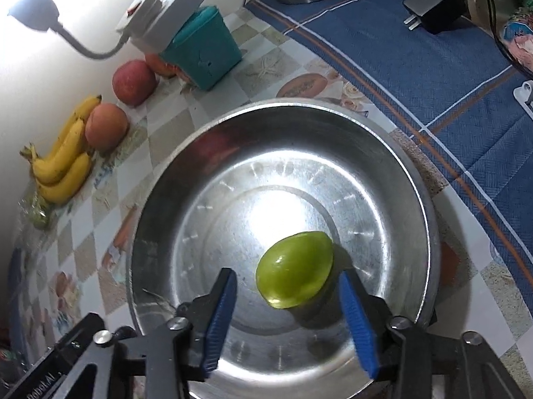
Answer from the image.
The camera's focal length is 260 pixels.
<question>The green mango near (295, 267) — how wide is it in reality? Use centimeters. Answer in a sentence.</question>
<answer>A gripper closing on the green mango near (295, 267) needs an opening of about 5.1 centimeters.</answer>
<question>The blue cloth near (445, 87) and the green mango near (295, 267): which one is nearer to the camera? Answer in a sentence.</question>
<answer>Looking at the blue cloth near (445, 87) and the green mango near (295, 267), the camera sits closer to the green mango.</answer>
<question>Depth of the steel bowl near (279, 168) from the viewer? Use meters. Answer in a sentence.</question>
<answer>The camera is separated from the steel bowl near (279, 168) by 0.208 meters.</answer>
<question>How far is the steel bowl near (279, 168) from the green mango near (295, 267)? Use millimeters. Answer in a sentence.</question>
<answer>The green mango near (295, 267) lies at a distance from the steel bowl near (279, 168) of about 94 millimeters.</answer>
